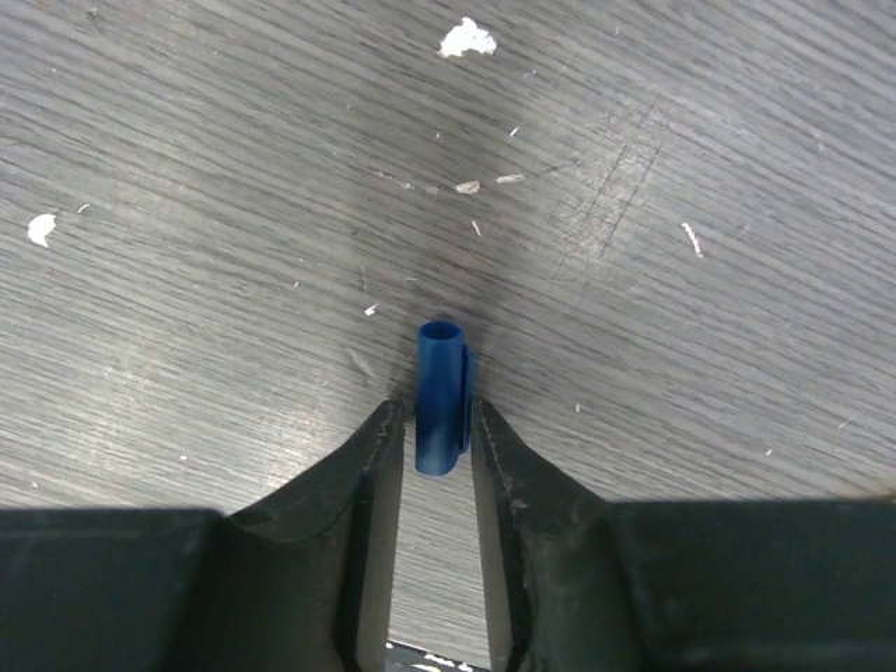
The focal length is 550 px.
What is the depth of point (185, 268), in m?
0.13
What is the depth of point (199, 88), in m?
0.11
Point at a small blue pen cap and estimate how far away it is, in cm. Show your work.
Position in the image: (445, 363)
Edges: (418, 397), (471, 398)
Size in the image = sqrt((471 - 418)^2 + (398 - 397)^2) = 53 px
Real size: about 1.4 cm
Depth = focal length * real size / size in the image = 550 * 1.4 / 53 = 14.5 cm
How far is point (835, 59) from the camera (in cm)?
10.4
